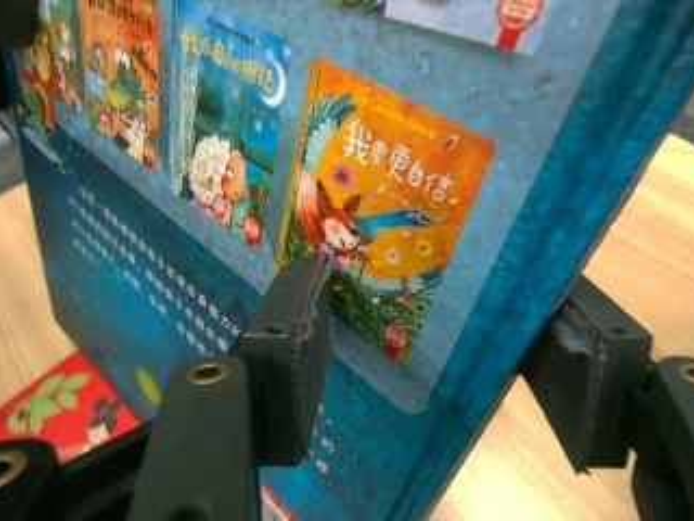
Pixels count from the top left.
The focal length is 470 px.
Input: How far into the scene is the spot at pixel x=638, y=346, counting from the camera? Tell me briefly.
Output: That's 6.5 cm.
Input: Estimate the true distance between the spot at pixel x=241, y=98 and the spot at pixel x=339, y=461. Tell me briefly.
Output: About 8.6 cm.
Input: Give me the depth of the spot at pixel x=502, y=83. Tell me briefly.
Output: The depth is 6.3 cm.
Input: Estimate the camera's range to the spot at pixel x=241, y=98. Tell me briefly.
Output: Approximately 9.7 cm.
Input: Let me check the distance from the spot at pixel x=211, y=263 to the spot at pixel x=502, y=83. Tell me briefly.
Output: It's about 9.6 cm.
